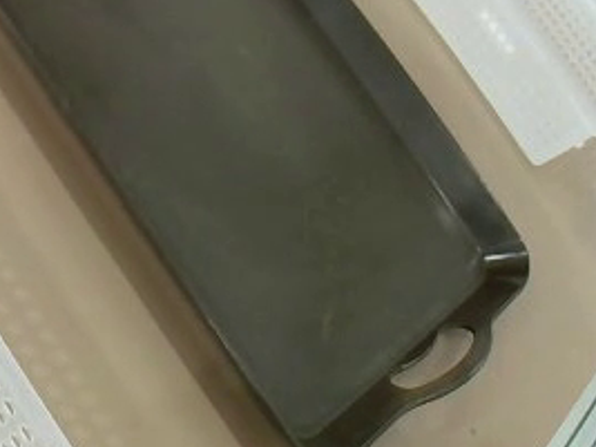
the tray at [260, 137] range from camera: 20.4 in.
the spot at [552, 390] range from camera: 23.3 in.
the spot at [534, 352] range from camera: 23.6 in.
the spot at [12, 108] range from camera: 16.6 in.
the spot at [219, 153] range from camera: 19.4 in.
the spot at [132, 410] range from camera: 15.1 in.
